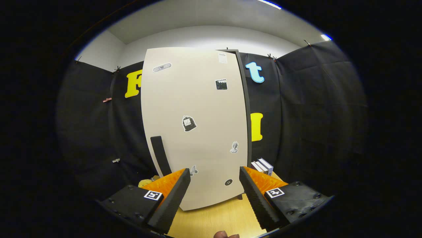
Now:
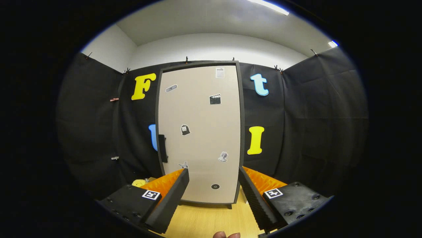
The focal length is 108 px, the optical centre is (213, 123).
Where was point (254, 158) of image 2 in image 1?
[256, 145]
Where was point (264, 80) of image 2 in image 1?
[259, 68]
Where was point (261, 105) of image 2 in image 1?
[257, 92]
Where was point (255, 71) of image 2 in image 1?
[249, 59]
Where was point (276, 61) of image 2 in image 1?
[269, 50]
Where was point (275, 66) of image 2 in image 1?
[269, 55]
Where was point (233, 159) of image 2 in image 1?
[242, 147]
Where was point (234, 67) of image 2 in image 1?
[233, 54]
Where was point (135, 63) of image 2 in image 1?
[126, 61]
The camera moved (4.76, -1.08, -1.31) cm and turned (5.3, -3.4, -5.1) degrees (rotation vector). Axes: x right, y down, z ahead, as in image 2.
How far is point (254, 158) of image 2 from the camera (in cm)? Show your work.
Same point in image 1: (256, 145)
Lens distortion: too large to triangulate
Depth ≈ 88.3 cm
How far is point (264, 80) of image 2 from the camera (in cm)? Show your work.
Same point in image 1: (259, 68)
Lens distortion: too large to triangulate
Depth ≈ 88.5 cm
